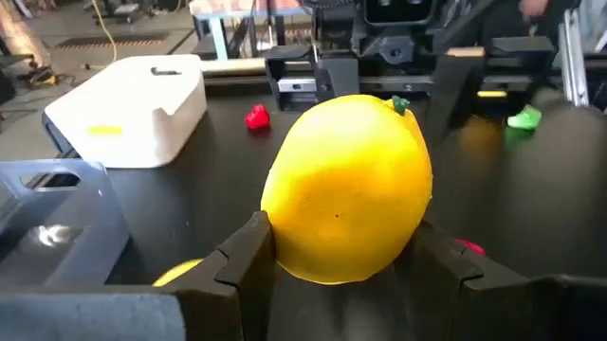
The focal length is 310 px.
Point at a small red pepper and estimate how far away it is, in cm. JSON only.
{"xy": [258, 117], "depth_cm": 44.6}
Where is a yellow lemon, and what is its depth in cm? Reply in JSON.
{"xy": [348, 188], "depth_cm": 7.7}
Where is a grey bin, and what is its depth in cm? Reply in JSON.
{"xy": [64, 232], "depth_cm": 30.9}
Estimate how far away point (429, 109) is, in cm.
17.2
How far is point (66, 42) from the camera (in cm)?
373.5
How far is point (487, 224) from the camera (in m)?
0.291
